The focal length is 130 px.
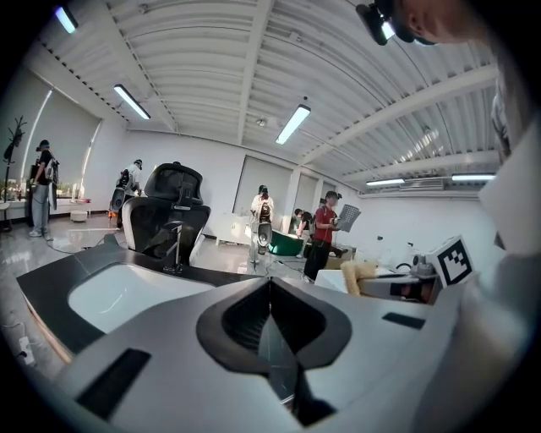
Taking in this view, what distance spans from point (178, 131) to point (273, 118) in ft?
9.192

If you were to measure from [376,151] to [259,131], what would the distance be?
9.093ft

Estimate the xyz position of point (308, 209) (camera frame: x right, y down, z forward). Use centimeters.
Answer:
(124.9, -19.1, 405.9)

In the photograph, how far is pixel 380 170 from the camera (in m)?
2.678

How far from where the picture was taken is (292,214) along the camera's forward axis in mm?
3883

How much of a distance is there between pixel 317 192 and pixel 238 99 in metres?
3.389

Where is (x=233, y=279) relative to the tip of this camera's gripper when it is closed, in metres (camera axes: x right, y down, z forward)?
(-0.160, 0.213, 0.374)

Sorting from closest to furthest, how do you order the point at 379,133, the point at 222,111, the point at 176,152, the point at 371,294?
the point at 371,294 → the point at 379,133 → the point at 222,111 → the point at 176,152

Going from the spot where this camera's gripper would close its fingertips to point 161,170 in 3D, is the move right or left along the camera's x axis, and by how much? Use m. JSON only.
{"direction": "left", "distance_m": 0.529}

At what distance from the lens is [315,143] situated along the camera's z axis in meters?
2.722

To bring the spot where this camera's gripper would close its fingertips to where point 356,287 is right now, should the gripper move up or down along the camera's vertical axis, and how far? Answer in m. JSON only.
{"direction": "down", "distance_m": 0.062}

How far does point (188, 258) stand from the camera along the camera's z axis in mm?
815

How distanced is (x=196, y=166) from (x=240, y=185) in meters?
1.327

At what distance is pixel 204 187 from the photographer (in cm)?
314.1

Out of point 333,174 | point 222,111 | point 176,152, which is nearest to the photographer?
point 222,111

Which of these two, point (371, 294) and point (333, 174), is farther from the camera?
point (333, 174)

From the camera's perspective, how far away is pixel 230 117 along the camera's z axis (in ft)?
7.653

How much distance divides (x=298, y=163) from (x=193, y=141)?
10.291 feet

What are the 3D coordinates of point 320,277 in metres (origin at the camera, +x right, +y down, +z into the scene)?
(0.506, 0.633, 1.164)

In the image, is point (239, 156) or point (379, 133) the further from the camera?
point (239, 156)

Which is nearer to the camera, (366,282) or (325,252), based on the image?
(366,282)

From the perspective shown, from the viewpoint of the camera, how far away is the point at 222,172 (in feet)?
10.762

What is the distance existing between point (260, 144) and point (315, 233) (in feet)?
9.395

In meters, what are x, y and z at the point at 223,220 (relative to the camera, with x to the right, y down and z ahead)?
(-1.107, 0.122, 2.900)

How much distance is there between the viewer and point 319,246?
2001 millimetres

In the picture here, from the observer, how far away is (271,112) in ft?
6.647

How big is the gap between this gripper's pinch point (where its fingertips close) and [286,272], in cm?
242.5
